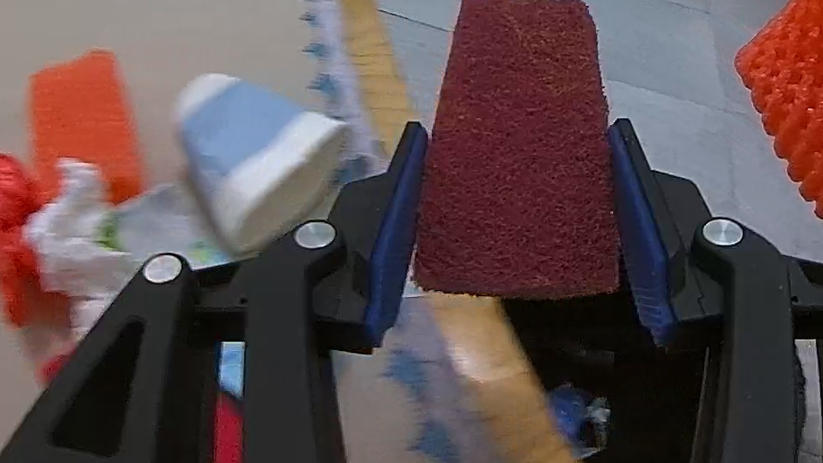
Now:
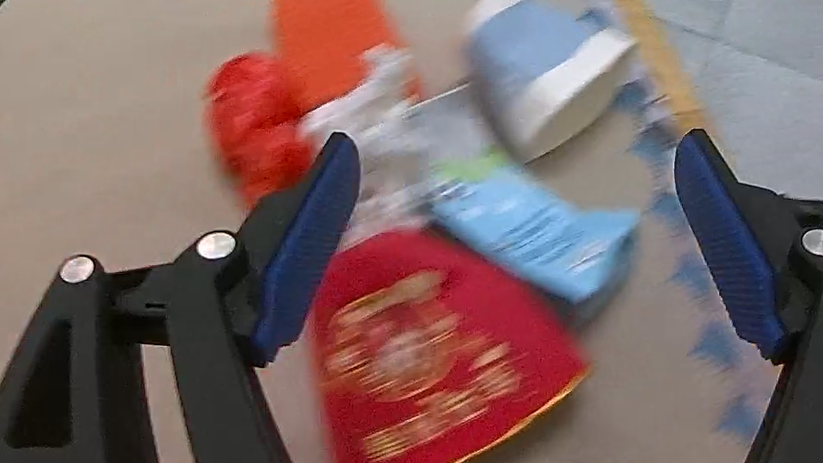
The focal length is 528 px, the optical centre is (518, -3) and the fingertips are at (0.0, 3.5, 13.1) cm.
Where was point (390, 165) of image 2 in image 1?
[88, 274]
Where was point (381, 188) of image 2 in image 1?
[83, 296]
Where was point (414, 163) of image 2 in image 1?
[114, 268]
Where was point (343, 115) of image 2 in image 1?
[47, 225]
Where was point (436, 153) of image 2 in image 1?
[139, 255]
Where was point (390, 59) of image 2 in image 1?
[84, 170]
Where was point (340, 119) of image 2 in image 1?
[45, 228]
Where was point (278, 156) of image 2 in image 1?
[10, 259]
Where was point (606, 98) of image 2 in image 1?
[321, 180]
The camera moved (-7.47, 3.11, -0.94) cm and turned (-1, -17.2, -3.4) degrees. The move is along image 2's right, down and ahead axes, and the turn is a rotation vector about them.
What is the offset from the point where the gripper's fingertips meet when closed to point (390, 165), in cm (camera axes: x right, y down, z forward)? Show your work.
In image 1: (88, 274)
Lens distortion: too large to triangulate
Depth by eye ≈ 18.2 cm
Right of the camera ≈ -4.7 cm
Down from the camera ≈ 6.1 cm
From the fingertips = (right, down, depth) - fingertips = (-4.7, 6.1, 18.2) - (0.0, 3.5, 13.1) = (-4.7, 2.6, 5.1) cm
If I closed now, would that point be between the fingertips? no
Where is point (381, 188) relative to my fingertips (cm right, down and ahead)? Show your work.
In image 1: (83, 296)
Lens distortion: too large to triangulate
Depth by eye ≈ 18.2 cm
Right of the camera ≈ -5.1 cm
Down from the camera ≈ 7.1 cm
From the fingertips = (right, down, depth) - fingertips = (-5.1, 7.1, 18.2) - (0.0, 3.5, 13.1) = (-5.1, 3.6, 5.1) cm
If I closed now, would that point be between the fingertips? no
